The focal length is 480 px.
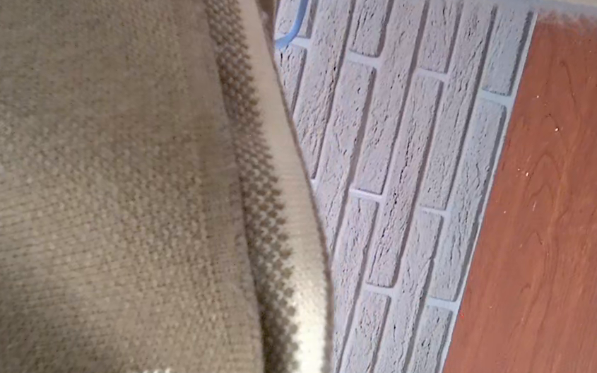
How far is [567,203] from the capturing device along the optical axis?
1.496 ft

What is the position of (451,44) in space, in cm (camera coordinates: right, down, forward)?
(19.8, -16.7, 65.5)

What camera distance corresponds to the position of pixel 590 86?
0.47 meters

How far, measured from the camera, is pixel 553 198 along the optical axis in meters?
0.48

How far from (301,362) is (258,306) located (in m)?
0.01

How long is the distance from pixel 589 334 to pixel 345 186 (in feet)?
1.08

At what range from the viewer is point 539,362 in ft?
1.42

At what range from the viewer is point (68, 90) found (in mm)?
91

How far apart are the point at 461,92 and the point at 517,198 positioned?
0.574 ft

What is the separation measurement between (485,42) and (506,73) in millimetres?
47

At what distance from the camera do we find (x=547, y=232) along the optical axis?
47.3 centimetres

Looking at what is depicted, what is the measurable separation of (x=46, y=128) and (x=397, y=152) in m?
0.59

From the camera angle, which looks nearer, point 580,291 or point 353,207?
point 580,291

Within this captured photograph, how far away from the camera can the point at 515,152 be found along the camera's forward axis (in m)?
0.57

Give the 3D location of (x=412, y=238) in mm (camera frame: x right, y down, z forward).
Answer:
(154, 70, 653)

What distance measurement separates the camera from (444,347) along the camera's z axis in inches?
26.27

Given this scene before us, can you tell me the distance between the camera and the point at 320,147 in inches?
25.05

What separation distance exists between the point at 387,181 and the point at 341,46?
172mm

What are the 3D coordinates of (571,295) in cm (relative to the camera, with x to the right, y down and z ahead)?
(24.0, 9.2, 42.0)
